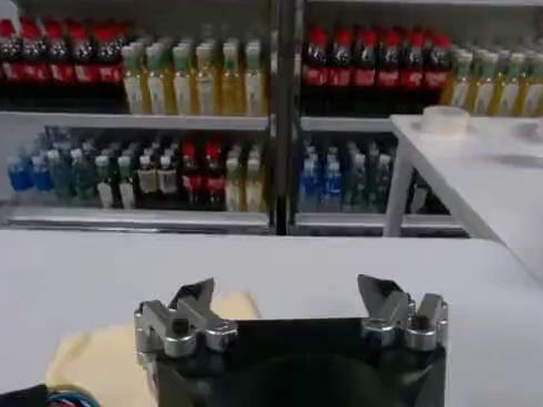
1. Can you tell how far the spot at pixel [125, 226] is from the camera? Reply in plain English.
Somewhere near 123.9 centimeters.
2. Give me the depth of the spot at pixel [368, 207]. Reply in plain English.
The depth is 125.1 centimeters.
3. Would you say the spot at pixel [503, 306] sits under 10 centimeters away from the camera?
no
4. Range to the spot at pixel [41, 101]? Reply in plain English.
That's 115.4 centimeters.
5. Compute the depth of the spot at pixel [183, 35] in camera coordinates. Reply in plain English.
I'd say 131.2 centimeters.
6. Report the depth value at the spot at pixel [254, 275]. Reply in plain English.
37.8 centimeters, roughly.
